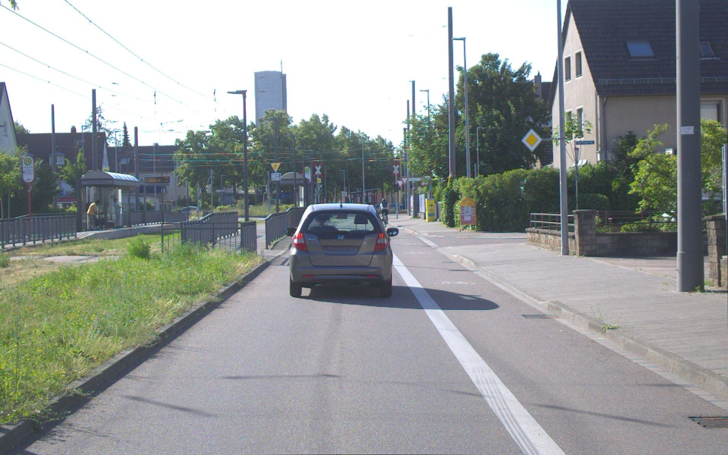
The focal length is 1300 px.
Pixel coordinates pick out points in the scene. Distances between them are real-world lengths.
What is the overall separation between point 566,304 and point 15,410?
36.3 ft

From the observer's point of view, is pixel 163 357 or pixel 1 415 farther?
pixel 163 357

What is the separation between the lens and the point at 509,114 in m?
71.7

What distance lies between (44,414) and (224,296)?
34.3 feet

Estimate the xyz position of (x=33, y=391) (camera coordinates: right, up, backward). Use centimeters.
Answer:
(-237, -121, -941)

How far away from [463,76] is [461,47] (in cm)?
140

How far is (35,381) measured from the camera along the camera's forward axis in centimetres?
960

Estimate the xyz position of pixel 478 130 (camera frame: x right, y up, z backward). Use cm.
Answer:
(643, 505, -7153)

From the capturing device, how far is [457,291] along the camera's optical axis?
22.2 meters

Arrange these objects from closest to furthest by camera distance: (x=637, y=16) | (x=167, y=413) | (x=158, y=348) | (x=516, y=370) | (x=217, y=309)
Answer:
(x=167, y=413), (x=516, y=370), (x=158, y=348), (x=217, y=309), (x=637, y=16)

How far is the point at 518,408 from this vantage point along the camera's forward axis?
996 cm

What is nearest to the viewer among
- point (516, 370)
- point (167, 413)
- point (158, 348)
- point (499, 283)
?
point (167, 413)

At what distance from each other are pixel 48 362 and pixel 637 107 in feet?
160

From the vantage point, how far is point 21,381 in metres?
9.26

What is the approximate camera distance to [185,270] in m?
21.7

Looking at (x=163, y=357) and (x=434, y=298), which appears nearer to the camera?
(x=163, y=357)

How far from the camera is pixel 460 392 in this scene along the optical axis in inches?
419

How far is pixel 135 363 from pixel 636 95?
47.4 m

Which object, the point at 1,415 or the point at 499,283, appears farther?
the point at 499,283

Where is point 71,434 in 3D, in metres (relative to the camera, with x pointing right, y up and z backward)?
(-1.95, -1.41, -8.72)

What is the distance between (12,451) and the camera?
7934 millimetres

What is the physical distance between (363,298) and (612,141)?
3845 centimetres

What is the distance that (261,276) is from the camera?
25.8 metres
